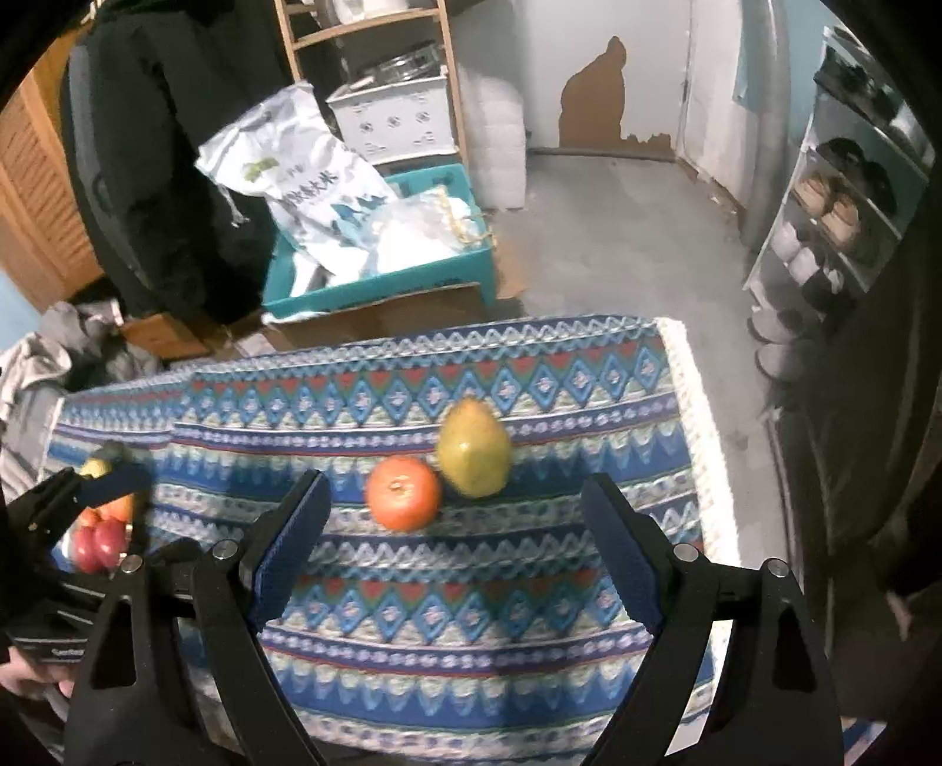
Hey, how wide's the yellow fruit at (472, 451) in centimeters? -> 6.0 cm
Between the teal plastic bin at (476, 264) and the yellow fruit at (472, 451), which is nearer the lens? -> the yellow fruit
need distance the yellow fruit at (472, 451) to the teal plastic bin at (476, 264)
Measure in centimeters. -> 30.7 cm
